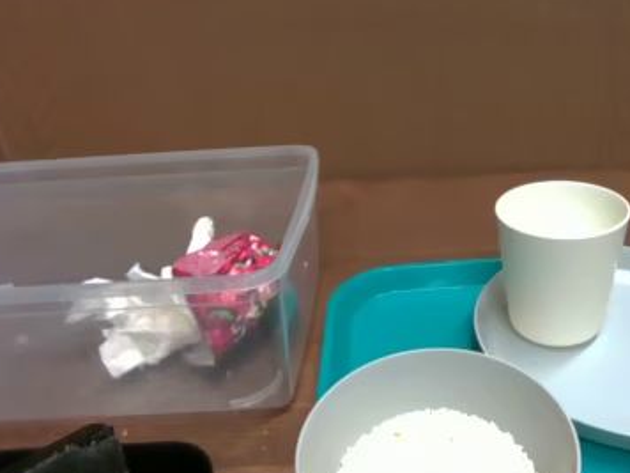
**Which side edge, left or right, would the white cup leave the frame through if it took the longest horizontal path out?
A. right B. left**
B

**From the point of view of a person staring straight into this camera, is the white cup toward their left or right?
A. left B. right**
A

